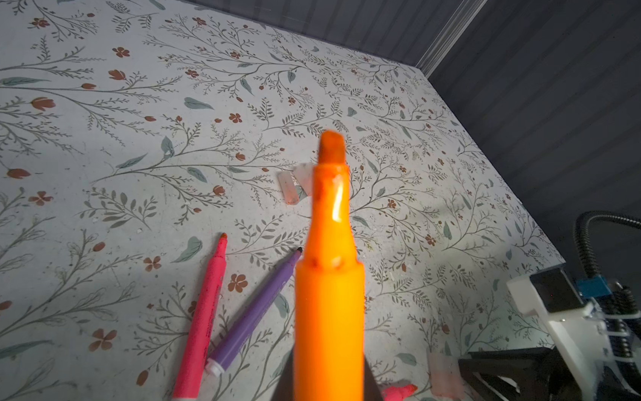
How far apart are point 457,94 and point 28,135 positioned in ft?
2.838

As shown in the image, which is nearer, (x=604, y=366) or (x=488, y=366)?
(x=604, y=366)

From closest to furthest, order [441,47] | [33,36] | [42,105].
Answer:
[42,105], [33,36], [441,47]

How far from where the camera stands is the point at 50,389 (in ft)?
0.492

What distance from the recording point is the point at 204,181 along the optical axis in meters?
0.266

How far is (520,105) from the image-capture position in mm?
618

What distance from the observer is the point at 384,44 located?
694 mm

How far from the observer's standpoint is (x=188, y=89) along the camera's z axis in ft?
1.055

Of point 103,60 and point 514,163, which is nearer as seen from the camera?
point 103,60

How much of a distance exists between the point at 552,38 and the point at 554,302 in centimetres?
62.8

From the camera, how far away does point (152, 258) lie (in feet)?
0.686

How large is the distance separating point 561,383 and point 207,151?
38.8 cm

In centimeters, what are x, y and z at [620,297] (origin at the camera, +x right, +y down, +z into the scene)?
(22.8, 6.9, 18.8)

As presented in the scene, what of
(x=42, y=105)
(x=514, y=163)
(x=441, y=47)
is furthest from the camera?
(x=441, y=47)

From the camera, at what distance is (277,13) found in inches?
20.82

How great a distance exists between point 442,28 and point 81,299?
90.7 cm

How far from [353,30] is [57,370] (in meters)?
0.713

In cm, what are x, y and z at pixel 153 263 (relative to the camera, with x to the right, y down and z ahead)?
(-13.5, 4.8, 20.7)

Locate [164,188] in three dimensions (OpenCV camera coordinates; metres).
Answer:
(-0.147, -0.010, 0.243)

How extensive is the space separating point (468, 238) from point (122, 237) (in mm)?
456

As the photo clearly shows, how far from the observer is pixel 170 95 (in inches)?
12.01

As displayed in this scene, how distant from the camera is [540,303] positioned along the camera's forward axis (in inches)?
8.31

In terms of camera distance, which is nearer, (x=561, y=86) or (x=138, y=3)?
(x=138, y=3)
